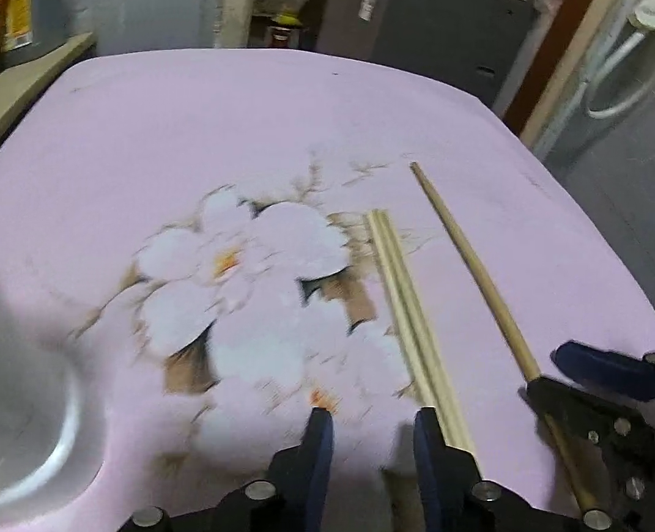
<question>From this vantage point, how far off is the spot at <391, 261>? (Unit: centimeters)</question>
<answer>In camera coordinates, the spot at <391, 261> has a depth of 18.1 cm.</answer>
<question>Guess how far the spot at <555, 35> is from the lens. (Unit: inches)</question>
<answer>The spot at <555, 35> lies at roughly 25.4 in from the camera.</answer>
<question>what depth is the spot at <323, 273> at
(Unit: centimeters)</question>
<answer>In this image, the depth of the spot at <323, 273> is roughly 16.8 cm.</answer>
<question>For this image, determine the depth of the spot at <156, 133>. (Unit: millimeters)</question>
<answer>The spot at <156, 133> is at a depth of 222 mm.</answer>
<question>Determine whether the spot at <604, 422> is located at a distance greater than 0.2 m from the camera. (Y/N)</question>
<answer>N.</answer>
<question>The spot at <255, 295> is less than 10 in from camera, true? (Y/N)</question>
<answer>Y.</answer>
